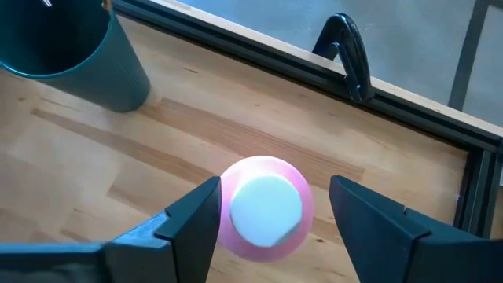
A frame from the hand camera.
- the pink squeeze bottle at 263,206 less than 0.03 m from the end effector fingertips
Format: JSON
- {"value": true}
